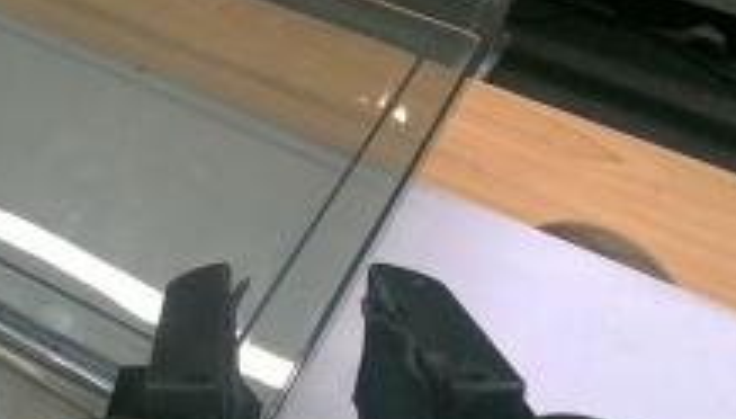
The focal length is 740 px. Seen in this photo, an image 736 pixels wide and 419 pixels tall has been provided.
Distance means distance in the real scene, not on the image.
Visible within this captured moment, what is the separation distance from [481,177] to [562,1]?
1746mm

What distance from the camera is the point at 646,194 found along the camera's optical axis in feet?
0.903

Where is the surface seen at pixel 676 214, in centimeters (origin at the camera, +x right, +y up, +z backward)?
(10.2, -0.3, -27.0)

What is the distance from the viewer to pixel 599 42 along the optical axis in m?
1.812

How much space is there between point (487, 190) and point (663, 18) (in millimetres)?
1791

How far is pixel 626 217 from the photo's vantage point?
0.864 ft

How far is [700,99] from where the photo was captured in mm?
1711

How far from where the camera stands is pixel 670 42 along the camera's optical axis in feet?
6.164

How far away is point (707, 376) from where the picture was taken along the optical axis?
0.627 ft

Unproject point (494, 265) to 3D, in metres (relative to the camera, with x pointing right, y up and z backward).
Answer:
(0.032, -0.015, -0.203)

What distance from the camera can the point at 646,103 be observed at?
165.9 centimetres

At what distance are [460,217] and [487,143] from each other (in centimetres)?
7.1

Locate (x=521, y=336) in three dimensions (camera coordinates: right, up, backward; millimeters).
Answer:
(37, -31, -187)

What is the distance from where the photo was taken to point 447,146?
272mm

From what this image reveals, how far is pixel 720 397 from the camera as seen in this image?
7.37 inches

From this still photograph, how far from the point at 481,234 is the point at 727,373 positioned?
0.067 meters
